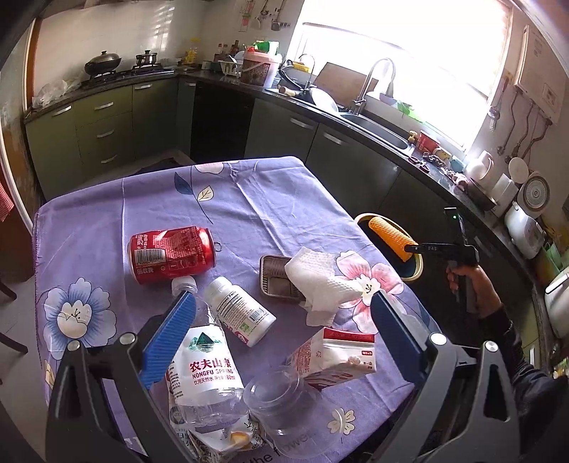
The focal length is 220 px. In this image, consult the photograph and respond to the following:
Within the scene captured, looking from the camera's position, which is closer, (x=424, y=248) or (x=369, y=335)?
(x=369, y=335)

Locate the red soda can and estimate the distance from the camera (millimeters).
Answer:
[173, 253], 238 millimeters

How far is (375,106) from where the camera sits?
3.685 ft

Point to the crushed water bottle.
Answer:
(206,370)

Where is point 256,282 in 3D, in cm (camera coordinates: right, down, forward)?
(-3.7, 7.0, 30.2)

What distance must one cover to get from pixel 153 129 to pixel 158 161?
0.309 metres

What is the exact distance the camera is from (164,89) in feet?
4.079

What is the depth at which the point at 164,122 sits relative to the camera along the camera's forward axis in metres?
1.443

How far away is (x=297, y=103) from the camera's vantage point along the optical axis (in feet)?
2.934

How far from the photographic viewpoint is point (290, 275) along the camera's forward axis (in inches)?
11.00

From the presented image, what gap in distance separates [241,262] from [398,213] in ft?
2.504

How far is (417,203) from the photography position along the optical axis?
0.760 m

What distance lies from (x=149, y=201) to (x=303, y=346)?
0.356m

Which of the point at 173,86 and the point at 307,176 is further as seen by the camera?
the point at 173,86

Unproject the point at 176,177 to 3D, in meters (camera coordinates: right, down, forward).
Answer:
(-0.212, -0.112, 0.393)

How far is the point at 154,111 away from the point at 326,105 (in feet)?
4.259

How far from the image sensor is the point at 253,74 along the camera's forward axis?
989 millimetres

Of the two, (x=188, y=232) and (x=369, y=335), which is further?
(x=188, y=232)

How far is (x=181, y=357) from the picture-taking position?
156mm
